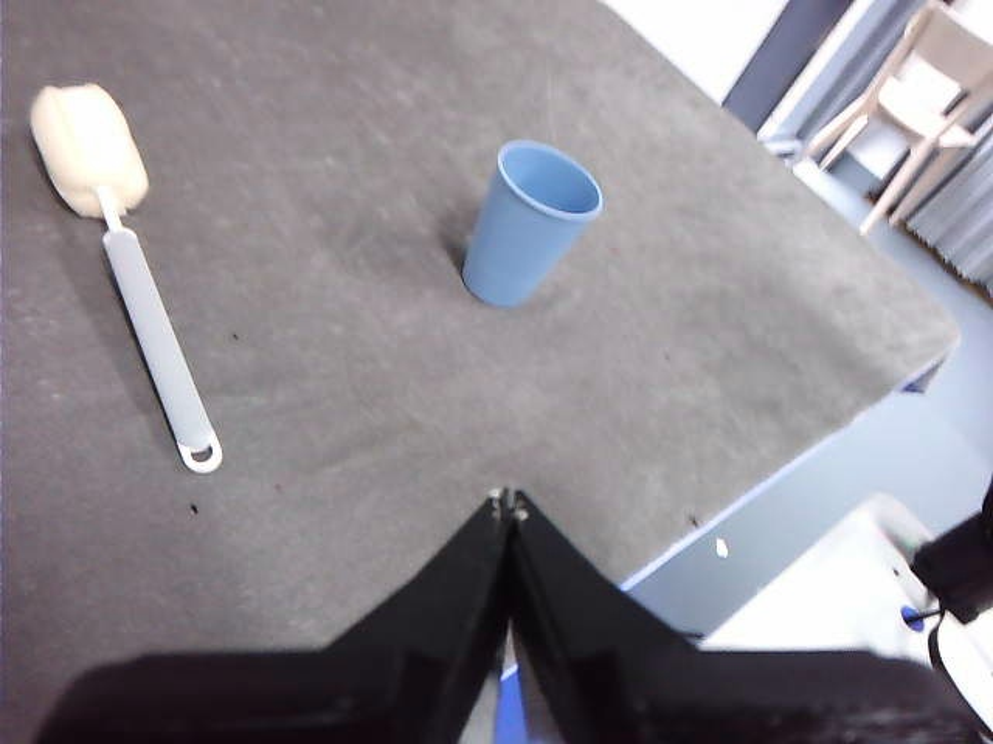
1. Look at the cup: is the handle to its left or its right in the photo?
Left.
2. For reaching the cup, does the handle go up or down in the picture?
Up.
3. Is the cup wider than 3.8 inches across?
Nope.
